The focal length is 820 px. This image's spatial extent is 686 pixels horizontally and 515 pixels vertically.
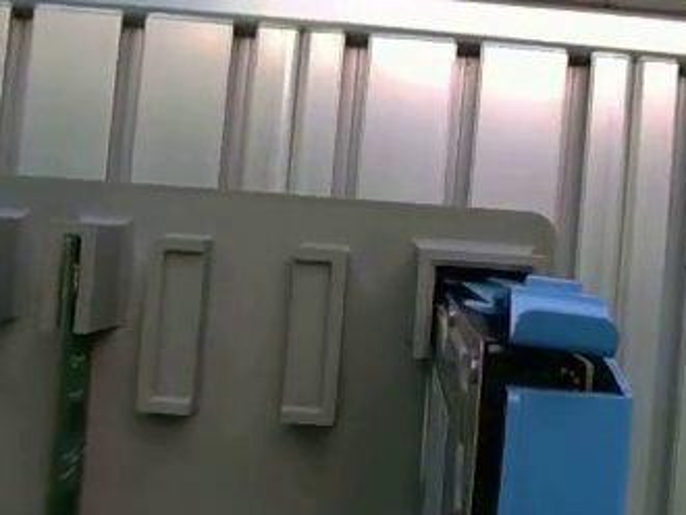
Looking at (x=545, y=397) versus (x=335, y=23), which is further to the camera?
(x=335, y=23)

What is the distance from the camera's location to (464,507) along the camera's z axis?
138mm

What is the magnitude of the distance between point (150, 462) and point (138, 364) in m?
0.033

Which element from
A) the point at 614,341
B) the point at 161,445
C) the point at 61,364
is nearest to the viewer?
the point at 614,341

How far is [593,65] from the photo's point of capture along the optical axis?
0.281 meters

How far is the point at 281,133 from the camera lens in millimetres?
290

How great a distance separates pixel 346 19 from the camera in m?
0.287

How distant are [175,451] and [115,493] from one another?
25 mm

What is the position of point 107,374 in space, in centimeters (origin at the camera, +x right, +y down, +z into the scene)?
(-7.9, 3.9, 29.0)

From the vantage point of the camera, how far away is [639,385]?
0.283 metres

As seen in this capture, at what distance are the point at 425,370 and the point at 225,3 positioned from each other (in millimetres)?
146

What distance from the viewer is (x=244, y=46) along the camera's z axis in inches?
11.58

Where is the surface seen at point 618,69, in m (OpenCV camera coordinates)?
(0.098, -0.067, 0.280)

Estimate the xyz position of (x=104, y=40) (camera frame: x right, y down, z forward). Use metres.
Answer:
(-0.083, -0.077, 0.294)

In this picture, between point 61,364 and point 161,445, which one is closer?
point 61,364

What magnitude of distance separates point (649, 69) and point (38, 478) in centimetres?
25.4

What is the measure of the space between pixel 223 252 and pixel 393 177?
6.4 cm

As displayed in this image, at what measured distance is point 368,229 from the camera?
0.923ft

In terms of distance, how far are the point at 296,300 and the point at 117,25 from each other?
0.116m

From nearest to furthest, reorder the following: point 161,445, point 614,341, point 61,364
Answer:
point 614,341, point 61,364, point 161,445

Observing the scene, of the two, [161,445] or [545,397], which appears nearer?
[545,397]

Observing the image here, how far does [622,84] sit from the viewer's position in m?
0.280

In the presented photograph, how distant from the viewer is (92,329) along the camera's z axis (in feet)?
0.886
